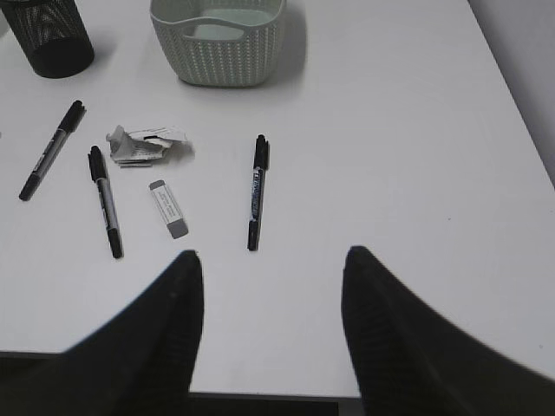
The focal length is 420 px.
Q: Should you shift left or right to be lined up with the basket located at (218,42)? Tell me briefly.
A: I'd say left.
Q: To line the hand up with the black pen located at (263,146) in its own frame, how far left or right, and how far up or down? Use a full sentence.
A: It's 0.7 cm to the left and 6.8 cm down in the gripper's frame.
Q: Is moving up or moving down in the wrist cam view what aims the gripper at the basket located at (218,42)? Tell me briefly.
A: Head up to aim at the basket located at (218,42).
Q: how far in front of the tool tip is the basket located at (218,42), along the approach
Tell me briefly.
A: Around 38.0 cm forward.
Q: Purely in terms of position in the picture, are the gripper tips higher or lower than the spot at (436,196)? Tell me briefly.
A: In the picture, the gripper tips appear lower than the spot at (436,196).
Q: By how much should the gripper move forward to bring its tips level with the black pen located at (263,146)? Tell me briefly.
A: 32.5 cm.
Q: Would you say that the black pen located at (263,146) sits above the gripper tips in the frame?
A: Yes.
